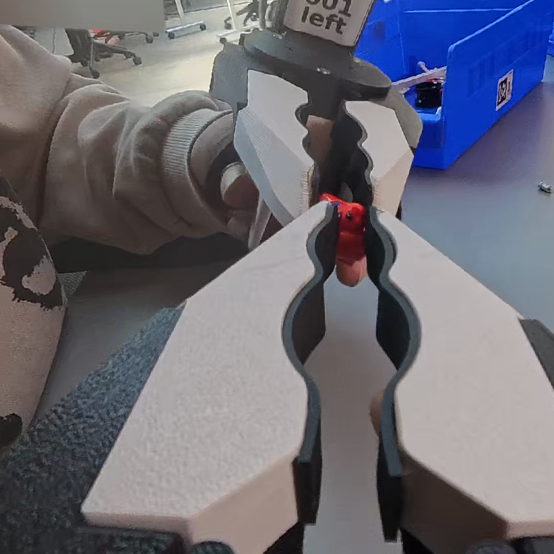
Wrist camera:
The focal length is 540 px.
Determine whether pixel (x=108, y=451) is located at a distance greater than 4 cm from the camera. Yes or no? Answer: yes
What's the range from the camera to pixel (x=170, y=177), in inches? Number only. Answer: 13.0
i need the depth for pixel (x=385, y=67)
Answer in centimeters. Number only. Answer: 66.1
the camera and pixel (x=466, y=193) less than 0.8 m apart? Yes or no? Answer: yes
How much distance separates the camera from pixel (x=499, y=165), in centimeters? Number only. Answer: 43.0
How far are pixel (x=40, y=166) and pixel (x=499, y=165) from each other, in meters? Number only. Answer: 0.347
